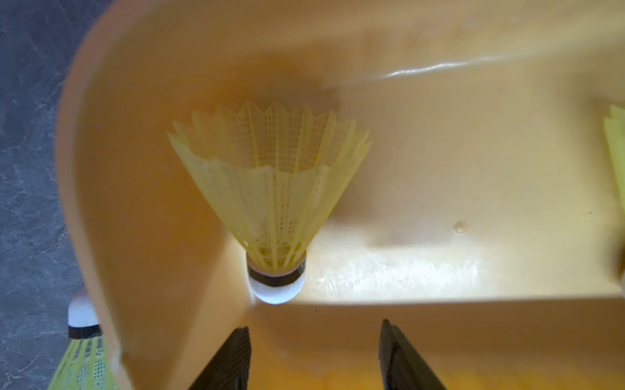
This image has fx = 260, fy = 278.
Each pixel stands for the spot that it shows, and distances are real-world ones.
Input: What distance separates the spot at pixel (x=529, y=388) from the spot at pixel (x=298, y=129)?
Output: 6.0 inches
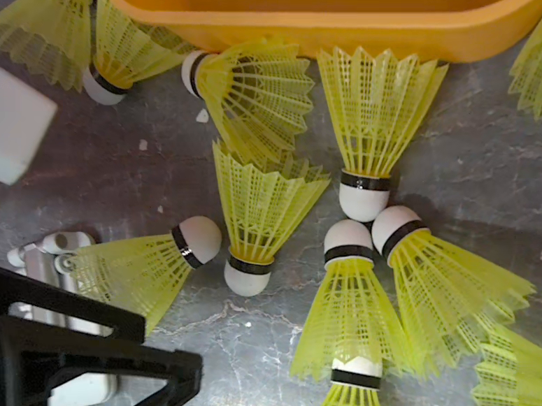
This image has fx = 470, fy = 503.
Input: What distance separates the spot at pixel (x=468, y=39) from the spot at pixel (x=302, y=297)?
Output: 6.0 inches
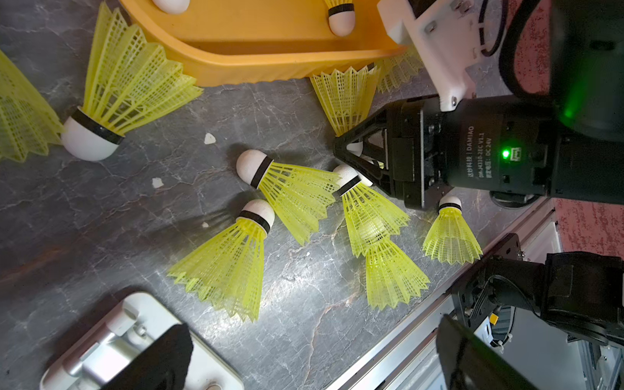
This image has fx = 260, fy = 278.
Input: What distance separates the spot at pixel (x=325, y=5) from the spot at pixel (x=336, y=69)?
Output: 3.8 inches
